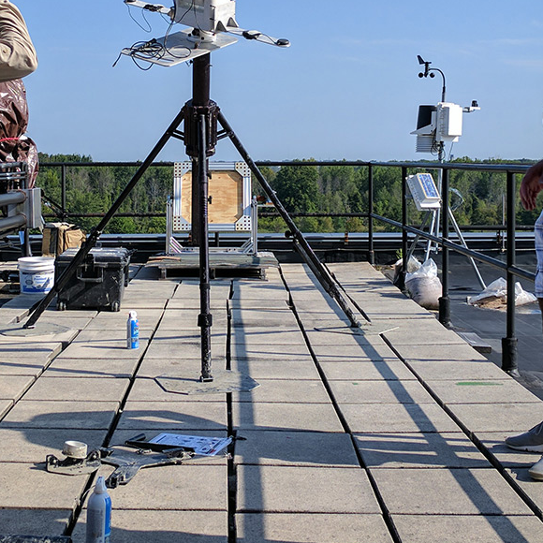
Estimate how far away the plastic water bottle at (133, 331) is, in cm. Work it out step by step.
Edge pixels: (132, 310), (133, 349)
Actual size ≈ 20.2 cm
Size in the image = √((133 - 132)² + (349 - 310)²) = 39 px
Focal length ≈ 850 px
Depth = focal length × actual size / size in the image = 850 × 20.2 / 39 = 440.3 cm
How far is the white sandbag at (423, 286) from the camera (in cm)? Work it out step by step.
Edge pixels: (430, 257), (429, 309)
Actual size ≈ 38.8 cm
Size in the image = √((430 - 429)² + (309 - 257)²) = 52 px
Depth = focal length × actual size / size in the image = 850 × 38.8 / 52 = 634.2 cm
